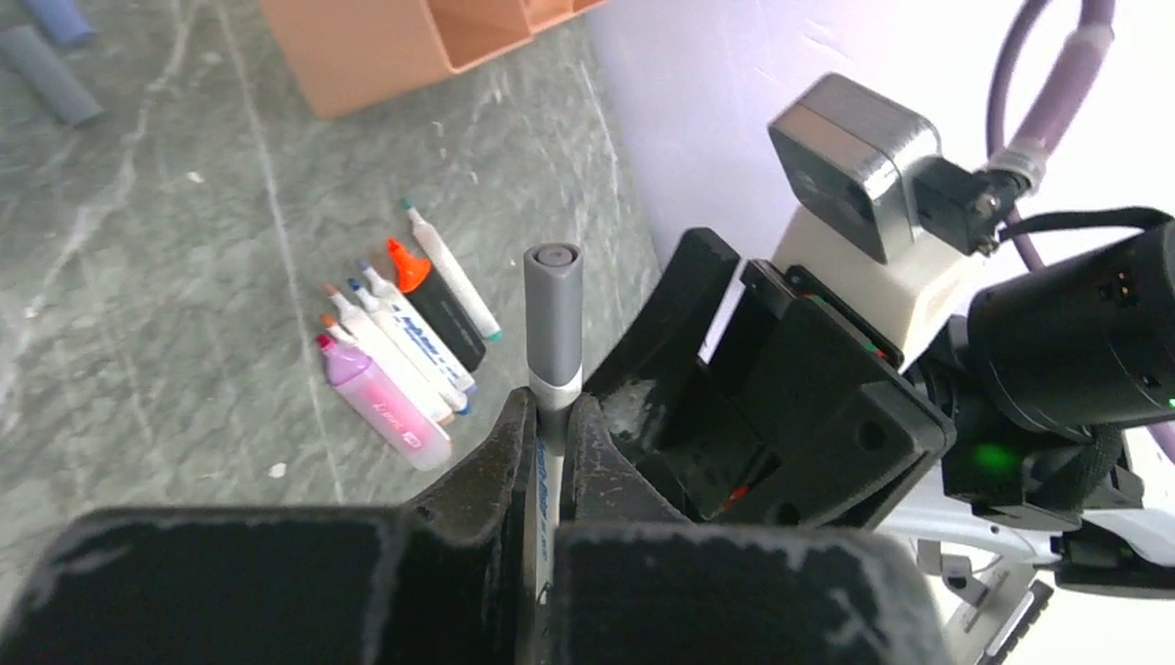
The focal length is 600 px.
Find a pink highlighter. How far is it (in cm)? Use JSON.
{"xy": [413, 435], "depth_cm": 32.1}
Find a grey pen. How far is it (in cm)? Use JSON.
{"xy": [552, 262], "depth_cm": 11.8}
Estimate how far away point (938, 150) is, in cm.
15.0
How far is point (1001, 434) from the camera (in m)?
0.230
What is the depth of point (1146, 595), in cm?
39.6
